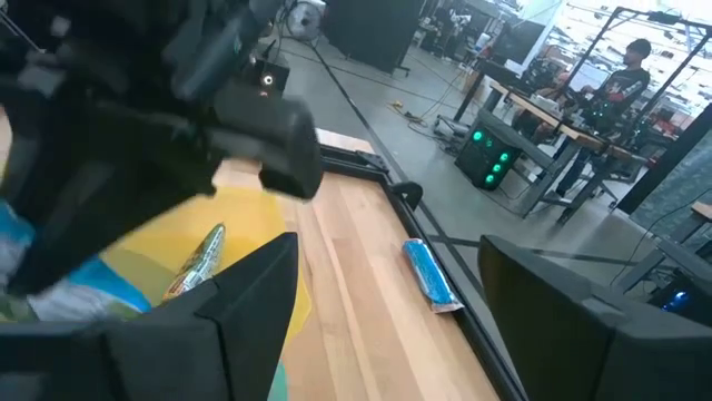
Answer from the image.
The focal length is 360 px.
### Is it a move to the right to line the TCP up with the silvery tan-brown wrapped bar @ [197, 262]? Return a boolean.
false

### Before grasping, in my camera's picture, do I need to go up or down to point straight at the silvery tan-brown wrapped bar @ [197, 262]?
down

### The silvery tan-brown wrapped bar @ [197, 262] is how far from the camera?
about 352 millimeters

